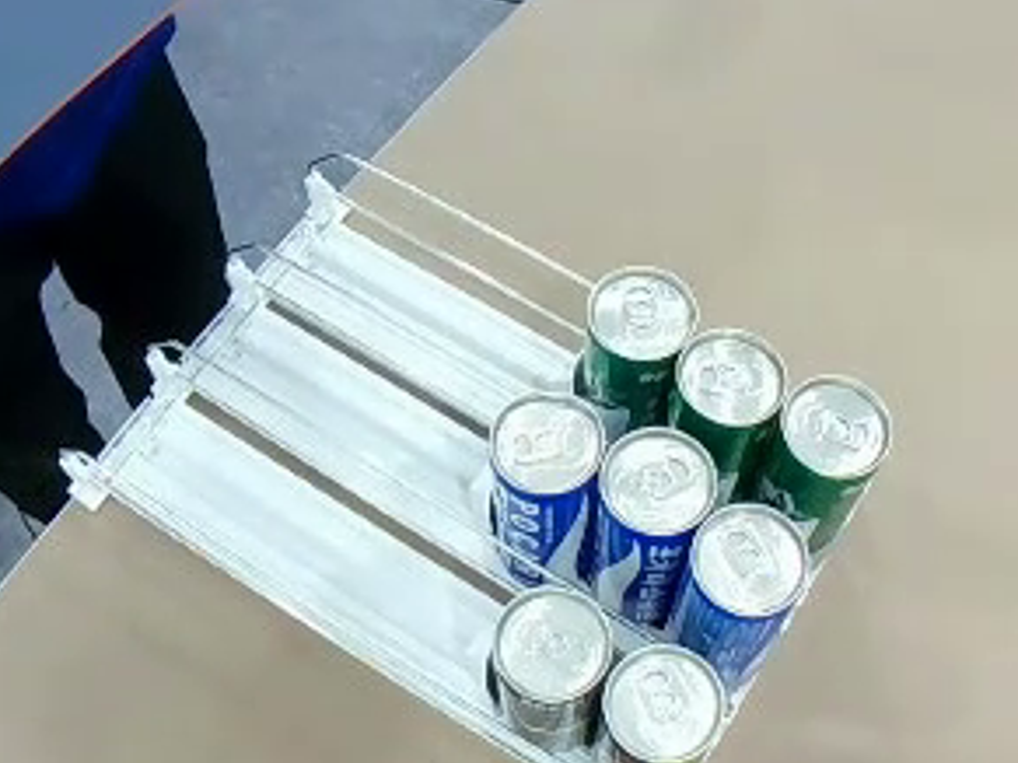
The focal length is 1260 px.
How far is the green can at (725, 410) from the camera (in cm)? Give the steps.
True span ≈ 4.8 cm
Edges: (677, 384), (769, 435)
Span in the image = √((769 − 677)² + (435 − 384)²) = 105 px
Distance = focal length × true span ÷ span in the image = 1260 × 4.8 ÷ 105 = 57.6 cm
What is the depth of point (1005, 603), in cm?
67.8
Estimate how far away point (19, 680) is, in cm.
65.2
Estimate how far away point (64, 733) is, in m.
0.64
